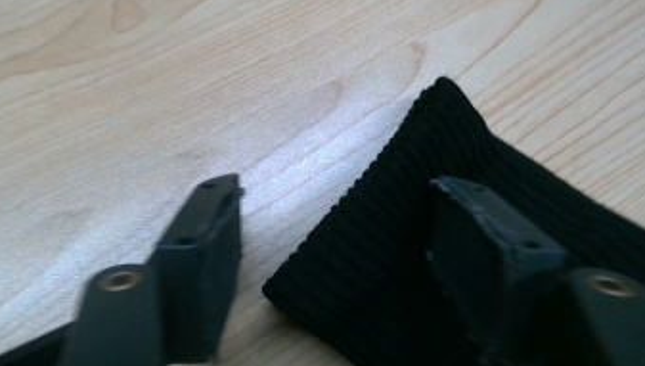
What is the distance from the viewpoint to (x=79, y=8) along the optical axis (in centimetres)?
13.1

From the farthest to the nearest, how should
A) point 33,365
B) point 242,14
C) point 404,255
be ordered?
point 242,14 → point 404,255 → point 33,365

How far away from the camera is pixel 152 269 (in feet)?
0.215

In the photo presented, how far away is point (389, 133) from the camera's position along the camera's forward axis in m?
0.128

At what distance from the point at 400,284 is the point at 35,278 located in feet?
0.288

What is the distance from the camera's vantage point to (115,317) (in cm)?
5.5

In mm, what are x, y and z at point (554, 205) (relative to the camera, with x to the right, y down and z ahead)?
(58, 6, 108)

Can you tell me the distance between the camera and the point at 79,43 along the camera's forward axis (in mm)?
125

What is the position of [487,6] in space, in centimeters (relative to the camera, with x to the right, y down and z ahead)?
(6.0, -6.5, 15.6)

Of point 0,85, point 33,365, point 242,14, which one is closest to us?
point 33,365

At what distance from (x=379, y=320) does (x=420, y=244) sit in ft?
0.066

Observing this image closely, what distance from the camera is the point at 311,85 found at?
13.1cm

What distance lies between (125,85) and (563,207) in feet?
0.413

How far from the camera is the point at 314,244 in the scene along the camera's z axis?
0.090m

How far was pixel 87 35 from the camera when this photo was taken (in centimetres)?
12.7

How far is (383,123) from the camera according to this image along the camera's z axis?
0.129 metres

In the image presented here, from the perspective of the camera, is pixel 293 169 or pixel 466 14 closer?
pixel 293 169

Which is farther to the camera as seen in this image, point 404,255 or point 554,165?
point 554,165

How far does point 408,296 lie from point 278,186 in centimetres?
4.6

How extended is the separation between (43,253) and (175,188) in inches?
1.42

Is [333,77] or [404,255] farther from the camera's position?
[333,77]

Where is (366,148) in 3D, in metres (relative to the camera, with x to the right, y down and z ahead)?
(0.013, -0.010, 0.125)

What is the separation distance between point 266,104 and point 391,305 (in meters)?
0.069
